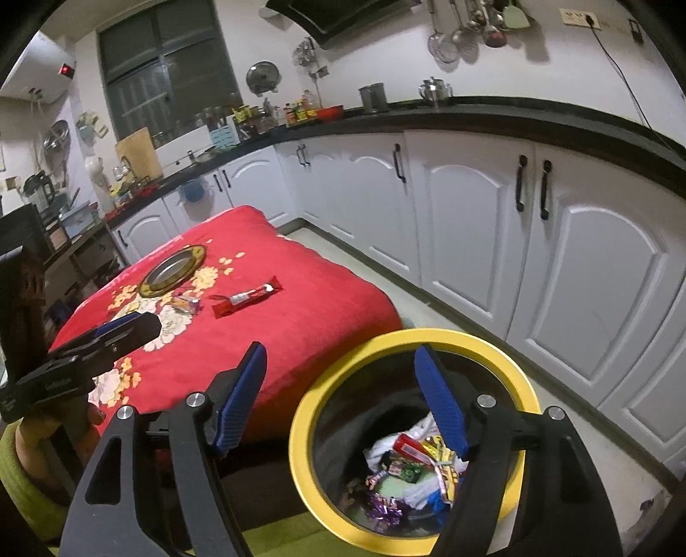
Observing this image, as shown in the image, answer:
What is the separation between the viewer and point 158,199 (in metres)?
1.333

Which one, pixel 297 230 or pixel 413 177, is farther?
pixel 297 230

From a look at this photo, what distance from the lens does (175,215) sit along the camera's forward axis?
143.2 cm

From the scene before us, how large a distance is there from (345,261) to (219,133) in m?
1.555

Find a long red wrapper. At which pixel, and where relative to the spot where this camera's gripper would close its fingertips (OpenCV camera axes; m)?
(246, 297), offset (-0.136, -0.014, 0.230)

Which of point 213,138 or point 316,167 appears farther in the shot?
point 213,138

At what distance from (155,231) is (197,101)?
1224mm

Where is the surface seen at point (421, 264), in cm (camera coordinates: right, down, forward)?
(29.1, -6.3, 92.8)

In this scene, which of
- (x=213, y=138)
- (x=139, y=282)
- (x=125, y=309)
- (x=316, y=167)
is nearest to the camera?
(x=125, y=309)

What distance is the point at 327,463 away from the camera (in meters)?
0.302

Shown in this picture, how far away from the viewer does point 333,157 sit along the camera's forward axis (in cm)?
106.6

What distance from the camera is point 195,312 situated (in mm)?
379

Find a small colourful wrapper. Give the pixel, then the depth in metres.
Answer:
(188,303), 0.380 metres

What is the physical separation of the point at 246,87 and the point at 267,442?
8.053 feet

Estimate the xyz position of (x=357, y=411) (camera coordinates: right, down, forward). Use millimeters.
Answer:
(24, 191, 353)

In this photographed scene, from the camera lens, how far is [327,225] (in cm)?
154.9

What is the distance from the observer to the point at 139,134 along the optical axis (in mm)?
1397

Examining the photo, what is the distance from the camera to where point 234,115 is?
1.739 meters

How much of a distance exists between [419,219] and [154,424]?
2.768 feet
